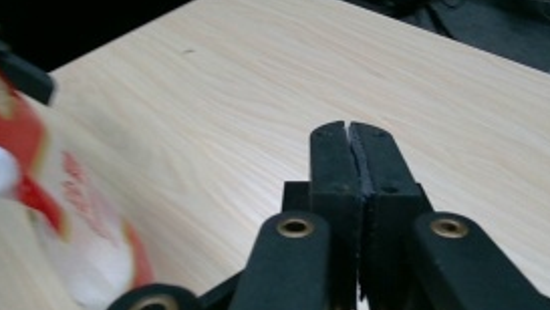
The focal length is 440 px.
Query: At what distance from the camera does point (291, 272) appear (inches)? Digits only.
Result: 2.6
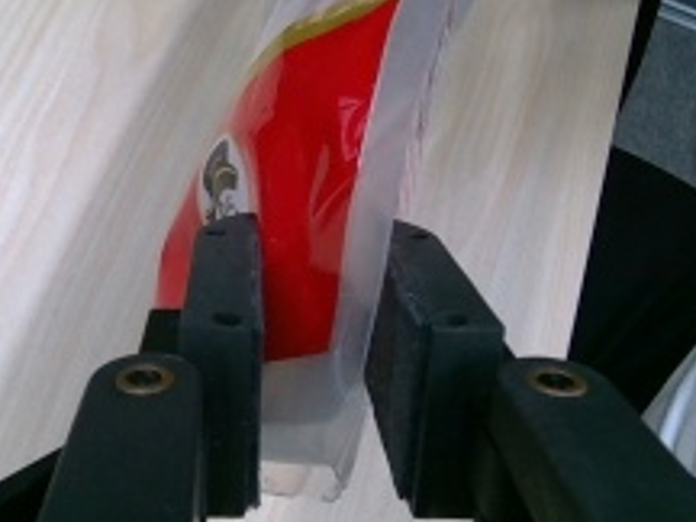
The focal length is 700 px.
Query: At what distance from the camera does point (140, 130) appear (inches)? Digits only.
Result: 13.0
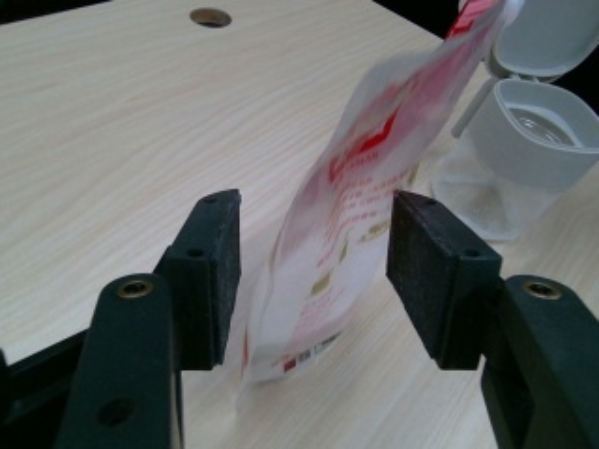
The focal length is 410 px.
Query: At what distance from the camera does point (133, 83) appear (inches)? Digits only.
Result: 14.8
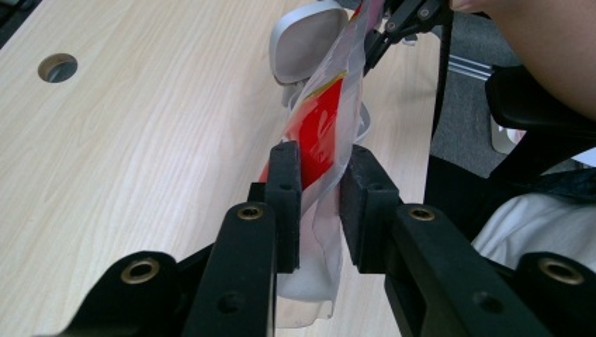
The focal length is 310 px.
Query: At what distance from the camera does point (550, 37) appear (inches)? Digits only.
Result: 13.0
